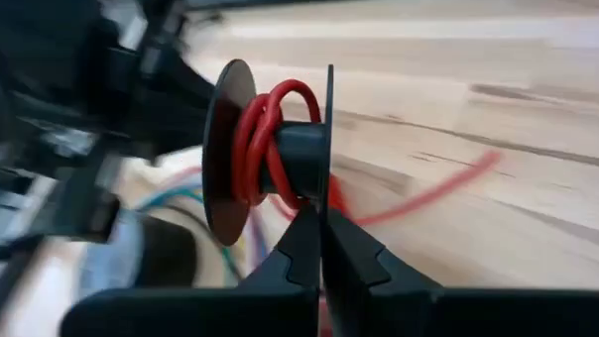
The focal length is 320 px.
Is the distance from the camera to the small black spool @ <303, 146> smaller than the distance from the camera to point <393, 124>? Yep
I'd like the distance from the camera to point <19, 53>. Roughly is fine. 15 cm
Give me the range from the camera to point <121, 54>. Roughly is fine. 18 cm
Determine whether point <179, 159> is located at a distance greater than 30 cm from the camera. Yep
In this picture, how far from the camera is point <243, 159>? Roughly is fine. 12 cm
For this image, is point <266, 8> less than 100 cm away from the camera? Yep
